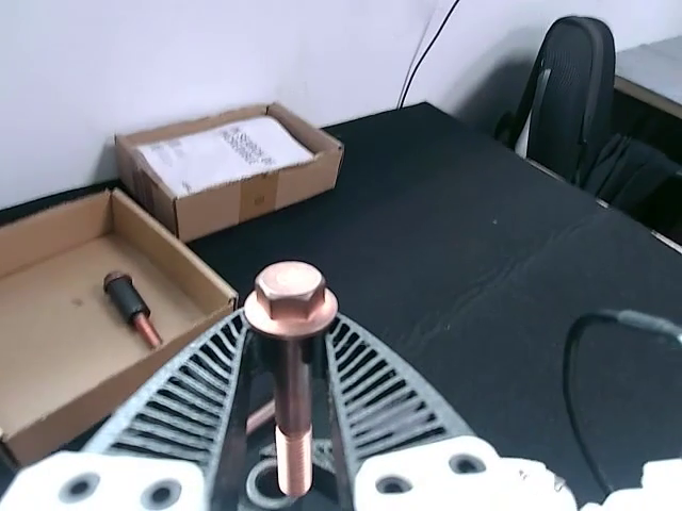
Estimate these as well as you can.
Prompt: Please report the distance between the lens and the copper bolt at (290, 395). Don't guess: give "missing" if it isn't shown.
Response: 12.9 cm

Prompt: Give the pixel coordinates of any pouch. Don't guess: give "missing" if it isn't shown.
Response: missing

